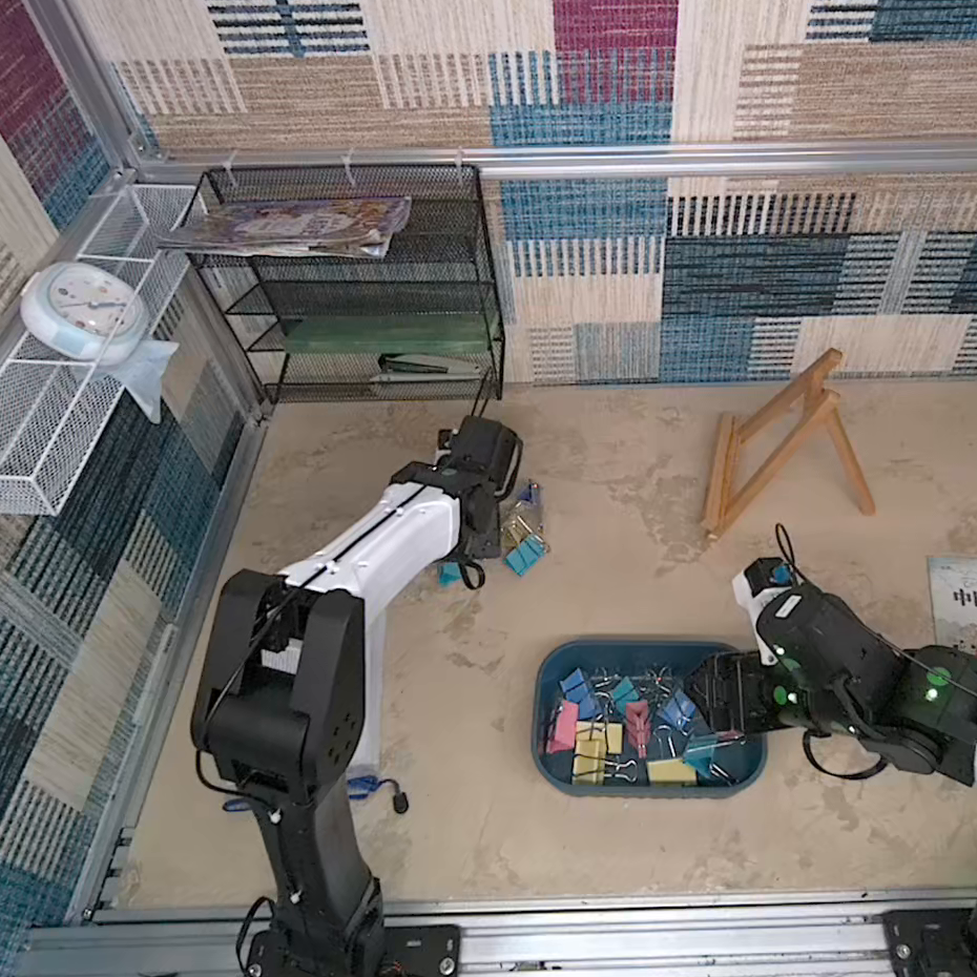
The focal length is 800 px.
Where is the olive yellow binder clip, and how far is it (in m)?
(664, 772), 0.849 m
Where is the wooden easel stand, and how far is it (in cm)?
(744, 458), 109.4 cm
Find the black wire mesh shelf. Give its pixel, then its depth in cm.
(337, 288), 112.3 cm
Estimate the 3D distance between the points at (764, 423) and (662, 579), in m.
0.251
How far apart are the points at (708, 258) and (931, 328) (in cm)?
36.7
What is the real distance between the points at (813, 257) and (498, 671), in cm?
69.1
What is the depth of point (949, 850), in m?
0.818
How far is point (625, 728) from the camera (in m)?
0.883
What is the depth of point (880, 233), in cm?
107.1
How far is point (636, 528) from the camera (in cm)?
107.0
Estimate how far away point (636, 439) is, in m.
1.161
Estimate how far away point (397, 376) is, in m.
1.107
